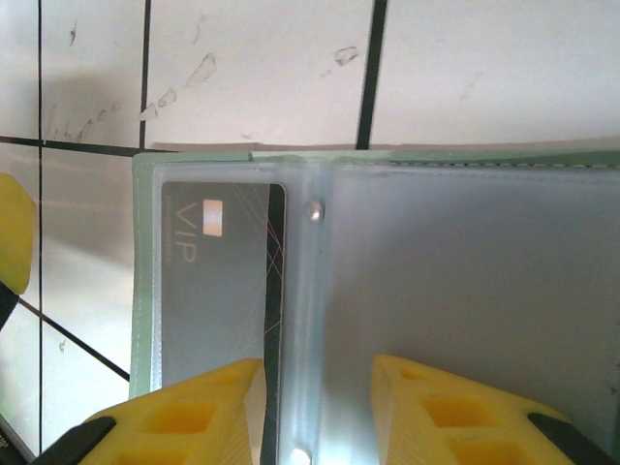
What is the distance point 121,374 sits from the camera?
176 mm

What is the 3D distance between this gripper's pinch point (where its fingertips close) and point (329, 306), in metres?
0.02

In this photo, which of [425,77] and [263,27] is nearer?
[425,77]

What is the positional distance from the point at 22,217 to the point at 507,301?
0.14m

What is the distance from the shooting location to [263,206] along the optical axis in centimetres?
11.7

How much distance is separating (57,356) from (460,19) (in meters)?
0.25

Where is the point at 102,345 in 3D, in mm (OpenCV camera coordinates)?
(-101, 53, 184)

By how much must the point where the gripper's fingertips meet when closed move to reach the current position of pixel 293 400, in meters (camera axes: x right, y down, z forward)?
(-0.007, 0.014, 0.019)

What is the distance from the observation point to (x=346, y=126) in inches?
3.93

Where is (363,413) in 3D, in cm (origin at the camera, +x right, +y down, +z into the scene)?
(1.5, 4.7, 10.2)

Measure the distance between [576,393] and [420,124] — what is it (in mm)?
65

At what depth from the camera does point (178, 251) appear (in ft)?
0.46

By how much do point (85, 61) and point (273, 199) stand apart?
0.431ft

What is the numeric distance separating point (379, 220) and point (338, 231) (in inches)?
0.48

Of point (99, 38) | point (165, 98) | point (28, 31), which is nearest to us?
point (165, 98)

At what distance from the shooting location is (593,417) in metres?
0.07

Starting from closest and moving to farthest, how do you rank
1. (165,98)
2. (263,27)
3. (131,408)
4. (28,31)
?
(131,408) → (263,27) → (165,98) → (28,31)

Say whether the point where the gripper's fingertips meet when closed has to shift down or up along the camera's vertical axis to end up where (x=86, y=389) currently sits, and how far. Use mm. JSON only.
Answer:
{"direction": "down", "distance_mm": 46}

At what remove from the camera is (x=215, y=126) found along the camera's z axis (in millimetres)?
128

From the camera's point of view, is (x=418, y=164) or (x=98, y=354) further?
(x=98, y=354)

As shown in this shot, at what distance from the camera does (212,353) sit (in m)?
0.13

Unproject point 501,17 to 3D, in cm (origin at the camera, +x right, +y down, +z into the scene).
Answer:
(3.9, -4.5, 7.8)

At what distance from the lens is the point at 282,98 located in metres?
0.11

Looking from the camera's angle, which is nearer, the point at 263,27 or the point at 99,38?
the point at 263,27

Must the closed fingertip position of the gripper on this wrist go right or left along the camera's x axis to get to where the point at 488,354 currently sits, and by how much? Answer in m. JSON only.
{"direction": "right", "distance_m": 0.037}

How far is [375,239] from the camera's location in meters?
0.10

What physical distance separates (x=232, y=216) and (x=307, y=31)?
59 millimetres
